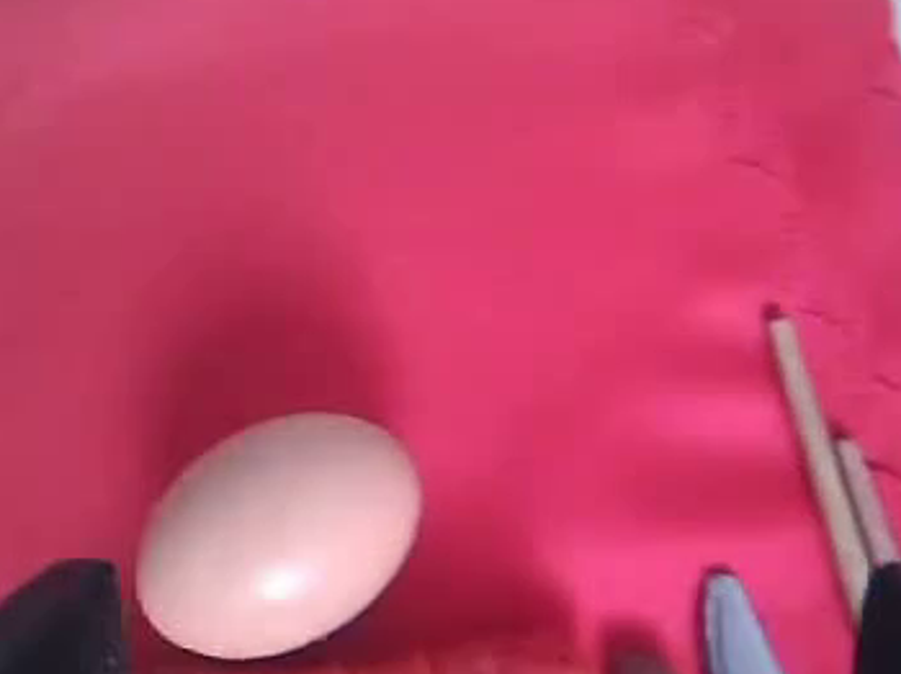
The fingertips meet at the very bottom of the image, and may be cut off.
To line up with the egg @ [289, 526], the gripper must shift left.
